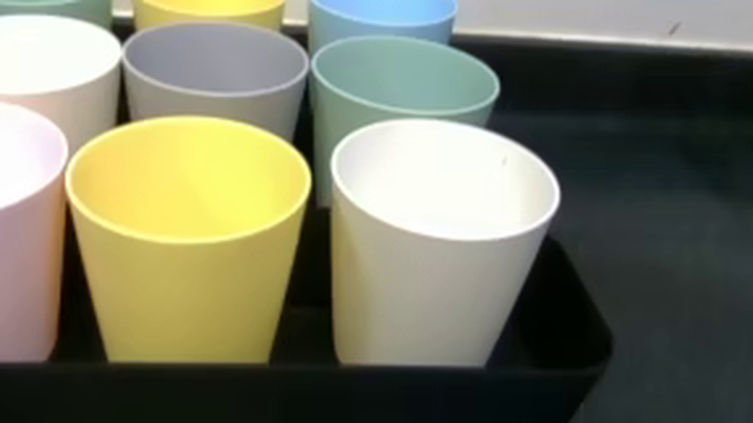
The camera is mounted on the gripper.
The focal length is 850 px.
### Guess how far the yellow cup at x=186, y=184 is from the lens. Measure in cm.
The camera is 29.6 centimetres from the yellow cup at x=186, y=184.

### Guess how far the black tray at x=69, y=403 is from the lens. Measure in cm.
The camera is 26.5 centimetres from the black tray at x=69, y=403.

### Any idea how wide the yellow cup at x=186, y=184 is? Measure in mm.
Probably around 64 millimetres.

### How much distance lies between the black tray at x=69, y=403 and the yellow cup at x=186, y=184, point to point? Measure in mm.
Just about 84 millimetres.

